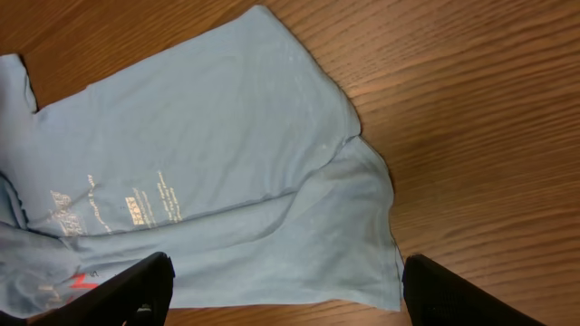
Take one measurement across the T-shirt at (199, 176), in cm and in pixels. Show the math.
True size: about 34.2 cm
Opposite edges: (196, 37), (202, 307)
Size in the image = sqrt((202 - 196)^2 + (307 - 37)^2) = 270 px
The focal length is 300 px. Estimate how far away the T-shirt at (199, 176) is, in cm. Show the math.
Depth = focal length * true size / size in the image = 300 * 34.2 / 270 = 38.0 cm
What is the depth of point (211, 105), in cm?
33.3
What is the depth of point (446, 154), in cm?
27.1
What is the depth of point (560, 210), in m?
0.253
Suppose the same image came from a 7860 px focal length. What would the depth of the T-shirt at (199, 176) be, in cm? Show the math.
Depth = focal length * true size / size in the image = 7860 * 34.2 / 270 = 995.6 cm
